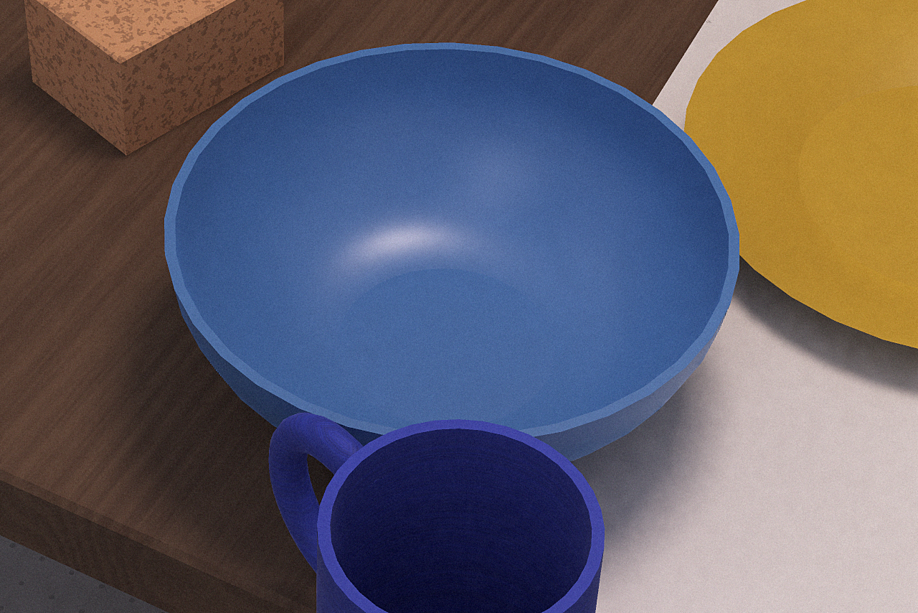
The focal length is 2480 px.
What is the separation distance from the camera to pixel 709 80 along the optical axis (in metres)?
0.786

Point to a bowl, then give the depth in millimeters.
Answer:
(452, 246), 744 millimeters

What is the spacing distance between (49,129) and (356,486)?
23.9 centimetres

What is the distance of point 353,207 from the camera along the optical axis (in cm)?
74.2

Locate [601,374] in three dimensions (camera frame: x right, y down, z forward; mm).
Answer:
(41, 19, 707)

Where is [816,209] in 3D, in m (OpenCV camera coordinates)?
(0.110, -0.030, 0.764)

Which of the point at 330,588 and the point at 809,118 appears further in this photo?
the point at 809,118

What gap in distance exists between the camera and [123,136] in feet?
2.519

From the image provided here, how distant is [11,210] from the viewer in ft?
2.475

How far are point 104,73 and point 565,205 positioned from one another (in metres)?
0.147

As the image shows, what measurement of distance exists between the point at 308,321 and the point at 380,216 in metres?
0.045

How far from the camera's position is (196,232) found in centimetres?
69.9

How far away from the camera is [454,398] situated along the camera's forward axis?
702mm

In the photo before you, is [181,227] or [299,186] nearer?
[181,227]

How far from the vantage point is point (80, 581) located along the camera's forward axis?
1.435 meters

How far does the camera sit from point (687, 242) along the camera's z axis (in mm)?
712

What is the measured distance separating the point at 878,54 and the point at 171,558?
0.298 m

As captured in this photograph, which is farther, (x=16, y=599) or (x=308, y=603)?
(x=16, y=599)
